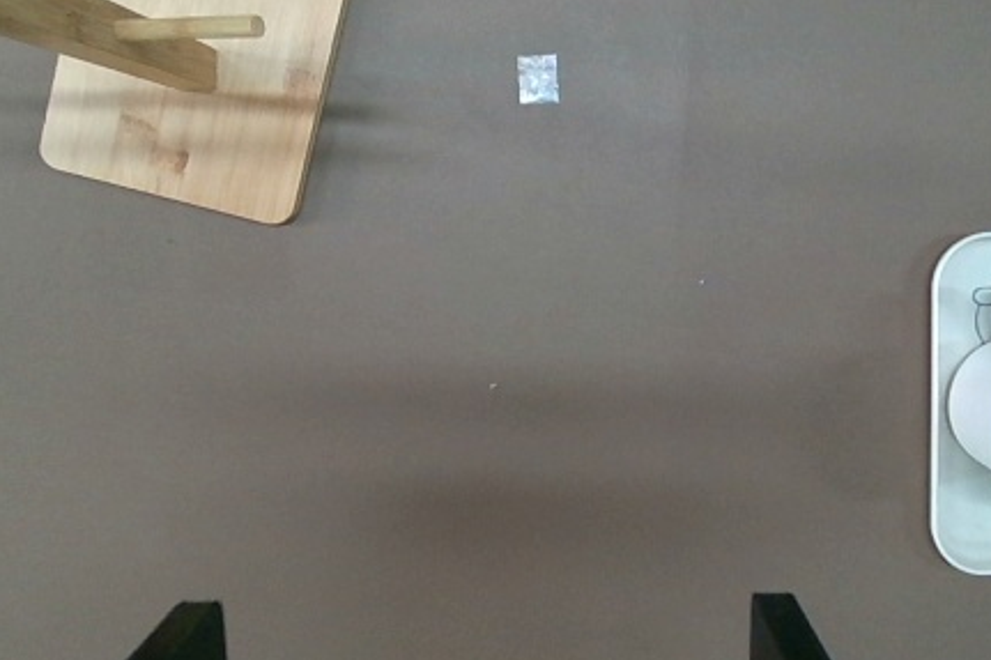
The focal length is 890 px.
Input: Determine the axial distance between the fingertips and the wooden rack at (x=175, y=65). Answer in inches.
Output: 13.2 in
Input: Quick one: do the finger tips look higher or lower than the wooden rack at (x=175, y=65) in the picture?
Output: Lower
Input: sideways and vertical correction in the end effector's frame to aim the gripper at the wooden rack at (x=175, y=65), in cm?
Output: Left 19.5 cm, then up 15.1 cm
